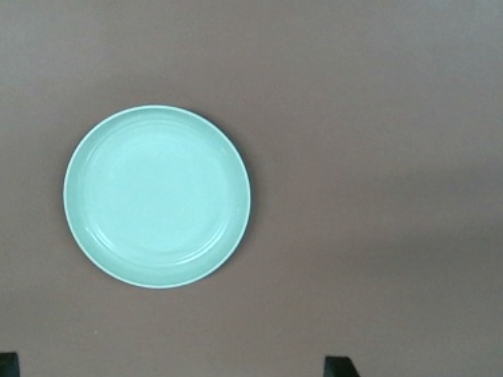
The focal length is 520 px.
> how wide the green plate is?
Approximately 19.8 centimetres
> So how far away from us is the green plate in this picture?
Approximately 56.9 centimetres
